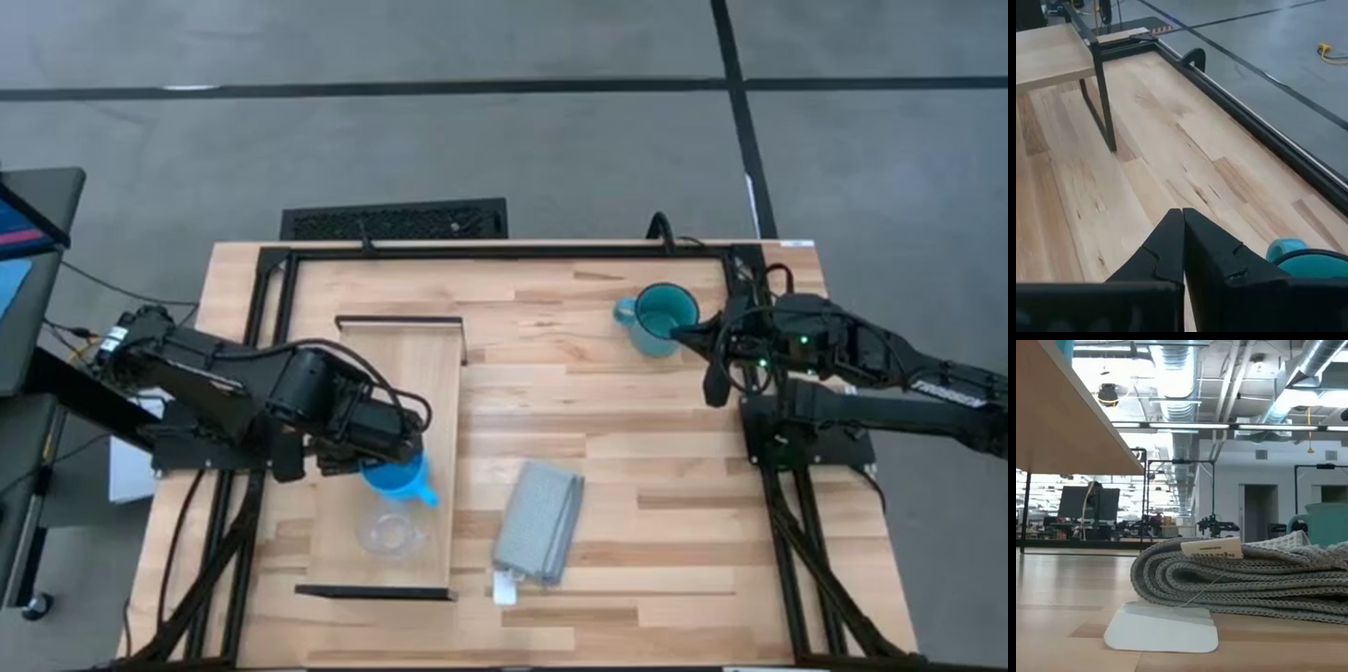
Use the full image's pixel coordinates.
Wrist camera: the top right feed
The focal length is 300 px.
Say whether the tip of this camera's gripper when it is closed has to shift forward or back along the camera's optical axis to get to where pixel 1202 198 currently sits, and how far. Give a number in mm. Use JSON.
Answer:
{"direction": "forward", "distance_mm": 303}

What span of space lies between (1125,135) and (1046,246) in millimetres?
232

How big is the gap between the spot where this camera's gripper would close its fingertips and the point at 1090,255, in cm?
27.0

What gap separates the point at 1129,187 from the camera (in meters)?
0.422

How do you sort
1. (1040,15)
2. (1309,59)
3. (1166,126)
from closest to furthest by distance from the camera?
(1166,126) → (1040,15) → (1309,59)

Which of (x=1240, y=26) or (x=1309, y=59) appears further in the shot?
(x=1240, y=26)

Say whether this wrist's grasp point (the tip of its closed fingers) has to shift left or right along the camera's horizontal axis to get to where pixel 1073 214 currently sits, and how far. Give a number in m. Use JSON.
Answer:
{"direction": "left", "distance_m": 0.143}

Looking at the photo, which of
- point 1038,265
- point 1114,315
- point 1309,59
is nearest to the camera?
point 1114,315

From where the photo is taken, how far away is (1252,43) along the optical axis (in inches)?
115.97

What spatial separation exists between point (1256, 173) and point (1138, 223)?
0.189 metres

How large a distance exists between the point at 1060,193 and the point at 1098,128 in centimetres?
15.6

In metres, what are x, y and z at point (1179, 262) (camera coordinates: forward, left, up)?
(0.067, 0.001, -0.021)

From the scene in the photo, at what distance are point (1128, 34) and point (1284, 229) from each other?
674 millimetres

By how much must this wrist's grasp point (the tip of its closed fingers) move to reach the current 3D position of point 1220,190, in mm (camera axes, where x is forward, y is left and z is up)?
(314, -53, -15)

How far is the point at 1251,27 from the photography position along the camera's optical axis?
3233 millimetres

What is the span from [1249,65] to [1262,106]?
65.6 centimetres

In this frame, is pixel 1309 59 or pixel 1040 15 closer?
pixel 1040 15

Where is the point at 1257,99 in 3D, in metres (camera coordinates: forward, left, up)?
(2.219, -0.532, 0.481)

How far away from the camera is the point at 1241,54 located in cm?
276.4

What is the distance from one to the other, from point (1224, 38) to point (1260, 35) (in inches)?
14.37

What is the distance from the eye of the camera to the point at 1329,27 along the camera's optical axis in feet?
10.529

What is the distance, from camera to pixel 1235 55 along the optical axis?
274.9 cm

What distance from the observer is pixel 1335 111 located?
2121 millimetres

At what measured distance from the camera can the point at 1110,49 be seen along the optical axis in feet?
2.452

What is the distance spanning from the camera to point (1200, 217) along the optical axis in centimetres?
9.7

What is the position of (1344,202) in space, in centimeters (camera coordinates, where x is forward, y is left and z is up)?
(40.2, -20.6, -4.7)

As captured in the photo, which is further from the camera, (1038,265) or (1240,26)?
(1240,26)
